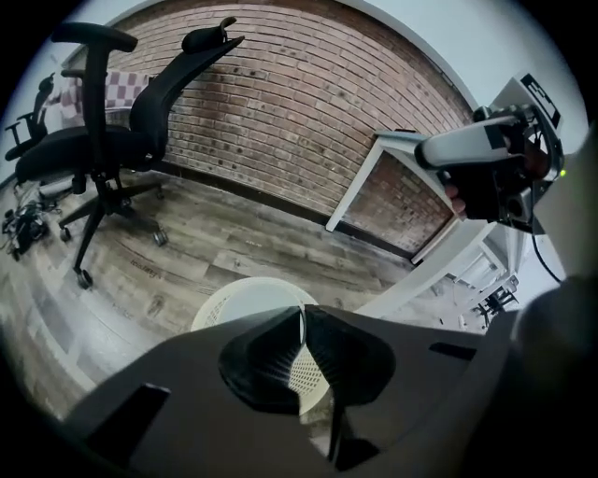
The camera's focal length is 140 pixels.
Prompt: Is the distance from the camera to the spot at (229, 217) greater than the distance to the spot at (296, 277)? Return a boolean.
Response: True

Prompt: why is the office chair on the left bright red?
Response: it isn't red, the office chair is black.

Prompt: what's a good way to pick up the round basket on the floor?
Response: grip it by the rim

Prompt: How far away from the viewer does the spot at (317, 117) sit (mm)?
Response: 650 mm.

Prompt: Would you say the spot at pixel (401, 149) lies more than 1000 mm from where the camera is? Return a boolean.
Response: False

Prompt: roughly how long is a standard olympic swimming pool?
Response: about 50 meters

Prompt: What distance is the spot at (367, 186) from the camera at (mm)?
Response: 901 mm.

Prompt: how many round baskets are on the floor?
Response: there's one round basket on the floor.

